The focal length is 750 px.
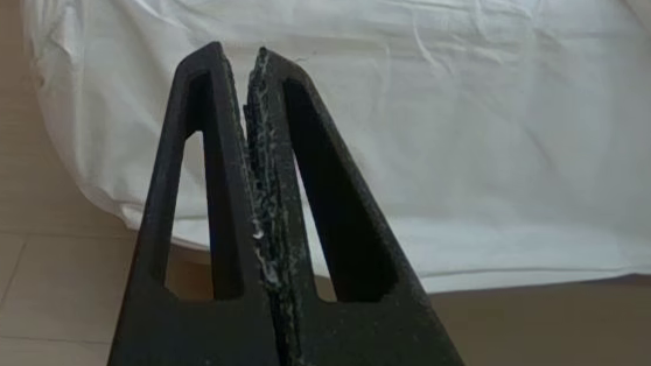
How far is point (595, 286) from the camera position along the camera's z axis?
31.23 inches

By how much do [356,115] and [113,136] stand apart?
0.207 m

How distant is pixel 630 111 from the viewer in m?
0.635

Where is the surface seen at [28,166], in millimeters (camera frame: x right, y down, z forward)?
(-497, -25, 1208)

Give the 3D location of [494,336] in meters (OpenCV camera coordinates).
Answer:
(0.169, 0.157, 0.848)

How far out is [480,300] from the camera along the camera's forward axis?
0.806 metres

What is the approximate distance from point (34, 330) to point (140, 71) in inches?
19.81

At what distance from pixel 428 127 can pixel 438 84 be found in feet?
0.128

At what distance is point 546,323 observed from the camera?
835 millimetres

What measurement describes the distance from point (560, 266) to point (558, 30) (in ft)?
0.683

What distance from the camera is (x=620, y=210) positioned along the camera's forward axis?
68.8 centimetres

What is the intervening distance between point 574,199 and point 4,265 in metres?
0.752

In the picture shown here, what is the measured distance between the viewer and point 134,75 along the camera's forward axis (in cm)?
60.0

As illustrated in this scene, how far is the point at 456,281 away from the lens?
2.210 feet

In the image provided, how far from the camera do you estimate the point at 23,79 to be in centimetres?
141.7

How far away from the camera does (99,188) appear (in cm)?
67.9

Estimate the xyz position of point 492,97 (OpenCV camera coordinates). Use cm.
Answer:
(12.8, -6.9, 62.1)
